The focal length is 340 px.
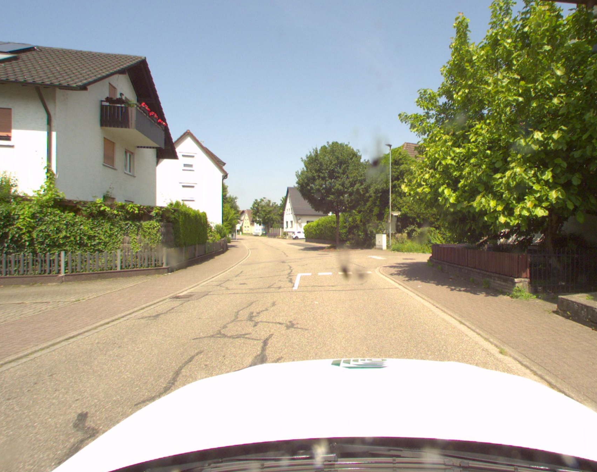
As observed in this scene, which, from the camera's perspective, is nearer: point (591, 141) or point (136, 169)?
point (591, 141)

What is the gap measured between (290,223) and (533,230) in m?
55.7

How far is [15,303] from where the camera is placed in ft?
28.2

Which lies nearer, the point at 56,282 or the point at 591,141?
the point at 591,141

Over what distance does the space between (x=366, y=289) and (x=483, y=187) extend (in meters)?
3.86

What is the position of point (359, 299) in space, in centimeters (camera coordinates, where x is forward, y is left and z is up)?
(754, -141, -141)

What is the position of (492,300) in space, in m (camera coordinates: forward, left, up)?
(6.46, -3.98, -1.31)

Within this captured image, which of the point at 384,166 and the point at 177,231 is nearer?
the point at 177,231

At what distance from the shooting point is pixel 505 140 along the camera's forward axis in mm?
7085

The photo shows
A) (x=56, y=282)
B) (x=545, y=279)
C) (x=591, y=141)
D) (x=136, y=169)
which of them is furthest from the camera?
(x=136, y=169)

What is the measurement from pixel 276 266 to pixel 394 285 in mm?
7637

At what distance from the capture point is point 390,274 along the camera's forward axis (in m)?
11.4

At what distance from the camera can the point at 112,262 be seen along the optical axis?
1276 centimetres

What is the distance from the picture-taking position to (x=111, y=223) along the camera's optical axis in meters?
13.0

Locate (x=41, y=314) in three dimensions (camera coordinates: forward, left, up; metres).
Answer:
(7.37, 4.72, -1.45)

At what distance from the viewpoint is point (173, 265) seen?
558 inches

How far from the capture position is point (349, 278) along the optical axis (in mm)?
10950

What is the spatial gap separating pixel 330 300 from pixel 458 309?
2.75 metres

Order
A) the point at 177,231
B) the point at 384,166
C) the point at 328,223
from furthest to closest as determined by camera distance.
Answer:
the point at 328,223, the point at 384,166, the point at 177,231

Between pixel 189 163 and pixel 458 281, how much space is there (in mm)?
26267

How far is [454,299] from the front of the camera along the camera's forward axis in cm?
685

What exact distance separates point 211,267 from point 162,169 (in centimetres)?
1721

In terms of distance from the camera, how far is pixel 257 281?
11275mm
